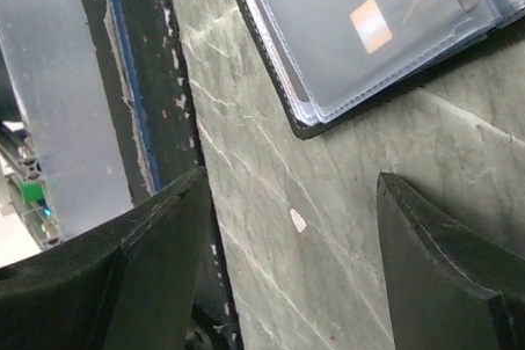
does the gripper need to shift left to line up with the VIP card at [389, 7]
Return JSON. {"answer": false}
